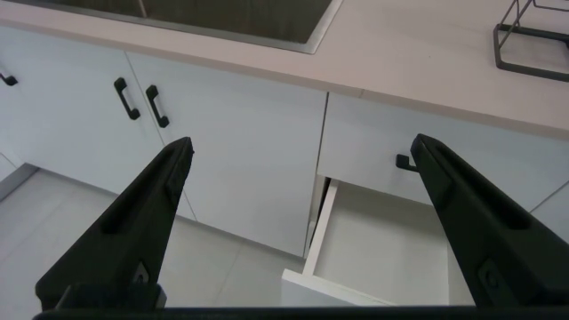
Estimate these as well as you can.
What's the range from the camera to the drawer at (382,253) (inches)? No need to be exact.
26 inches or so.

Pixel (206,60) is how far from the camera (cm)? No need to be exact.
Pixel (206,60) sits about 47 centimeters away.

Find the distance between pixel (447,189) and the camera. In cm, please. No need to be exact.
It's roughly 10 centimeters from the lens.

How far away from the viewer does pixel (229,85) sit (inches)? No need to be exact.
Pixel (229,85) sits about 20 inches away.

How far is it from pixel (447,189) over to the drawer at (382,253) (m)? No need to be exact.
Best guess: 0.61 meters.

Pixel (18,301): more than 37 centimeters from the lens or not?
Yes.

